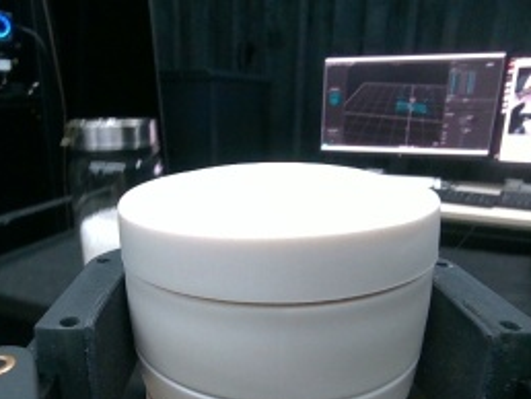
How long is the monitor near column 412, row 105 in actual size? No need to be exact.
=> 67 centimetres.
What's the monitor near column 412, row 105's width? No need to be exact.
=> 38 centimetres.
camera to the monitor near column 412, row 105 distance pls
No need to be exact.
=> 181 centimetres.
